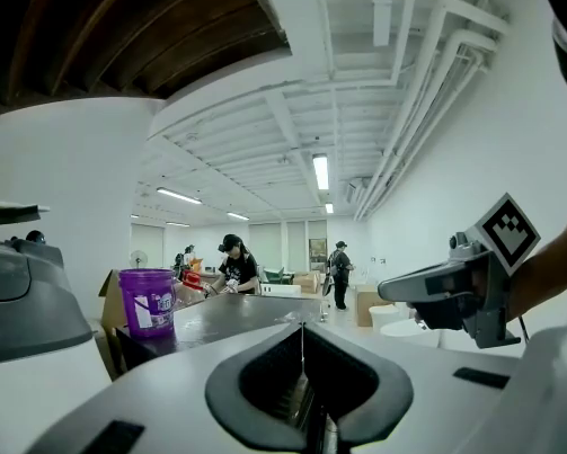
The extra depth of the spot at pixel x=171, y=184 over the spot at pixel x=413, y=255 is 4.4 feet.
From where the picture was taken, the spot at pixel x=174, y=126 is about 5.1 feet away.
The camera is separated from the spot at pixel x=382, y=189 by 11.1 feet.
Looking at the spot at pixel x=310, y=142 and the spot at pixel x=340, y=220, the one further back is the spot at pixel x=340, y=220.
